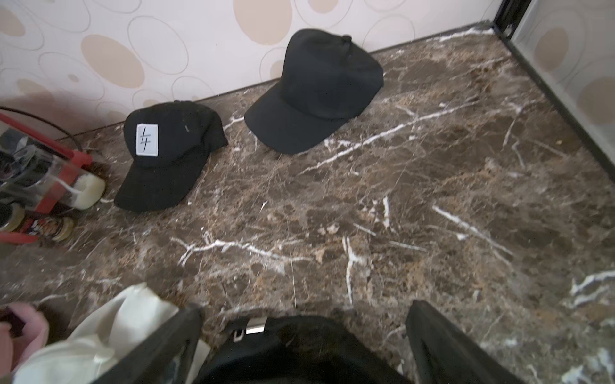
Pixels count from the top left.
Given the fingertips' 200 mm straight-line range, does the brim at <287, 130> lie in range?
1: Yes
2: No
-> 2
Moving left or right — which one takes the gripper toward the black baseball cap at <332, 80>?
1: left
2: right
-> 2
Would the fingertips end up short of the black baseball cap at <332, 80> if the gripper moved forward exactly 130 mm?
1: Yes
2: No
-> 1
